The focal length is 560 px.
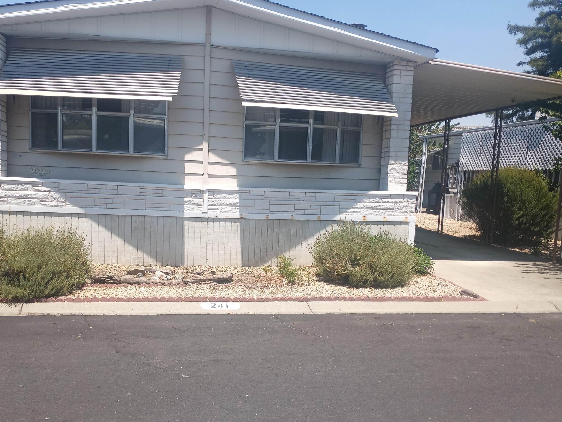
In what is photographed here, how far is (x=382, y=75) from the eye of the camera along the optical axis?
36.1ft

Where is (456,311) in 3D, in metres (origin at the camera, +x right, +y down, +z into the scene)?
(2.53, 1.45, 8.12)

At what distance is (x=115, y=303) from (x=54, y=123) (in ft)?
13.1

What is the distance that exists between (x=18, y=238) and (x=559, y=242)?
1349cm

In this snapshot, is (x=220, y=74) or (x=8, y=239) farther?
(x=220, y=74)

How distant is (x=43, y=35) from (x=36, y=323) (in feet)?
17.9

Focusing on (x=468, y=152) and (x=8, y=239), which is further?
(x=468, y=152)

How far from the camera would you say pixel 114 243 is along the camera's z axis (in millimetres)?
9690

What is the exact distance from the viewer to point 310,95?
1003 cm

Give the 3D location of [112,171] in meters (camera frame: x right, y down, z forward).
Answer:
(-3.04, -0.71, 9.94)

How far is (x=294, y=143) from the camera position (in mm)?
10466

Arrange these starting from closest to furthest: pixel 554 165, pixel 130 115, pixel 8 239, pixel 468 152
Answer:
1. pixel 8 239
2. pixel 130 115
3. pixel 554 165
4. pixel 468 152

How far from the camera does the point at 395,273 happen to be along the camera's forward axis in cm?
899

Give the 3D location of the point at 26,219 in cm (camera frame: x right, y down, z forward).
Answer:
(-442, 15, 945)

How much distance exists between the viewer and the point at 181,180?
32.9 ft

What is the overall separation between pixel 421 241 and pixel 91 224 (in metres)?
9.01

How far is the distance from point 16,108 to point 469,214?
40.3ft

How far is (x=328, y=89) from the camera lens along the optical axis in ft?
33.7

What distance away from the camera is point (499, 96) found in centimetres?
1279

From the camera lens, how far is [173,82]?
30.8 feet

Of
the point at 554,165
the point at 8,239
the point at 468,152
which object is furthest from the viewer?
the point at 468,152

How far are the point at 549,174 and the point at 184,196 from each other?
37.0ft

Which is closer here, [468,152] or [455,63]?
[455,63]
